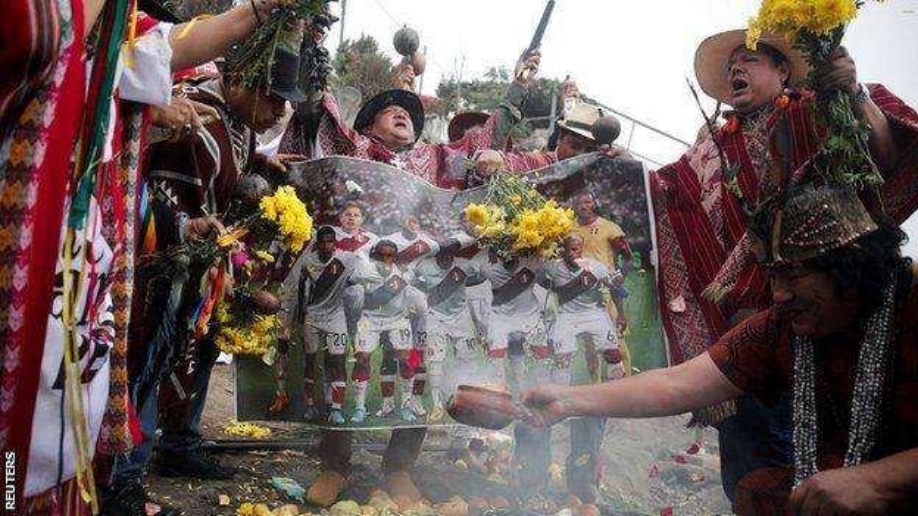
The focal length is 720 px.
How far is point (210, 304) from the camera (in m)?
3.320
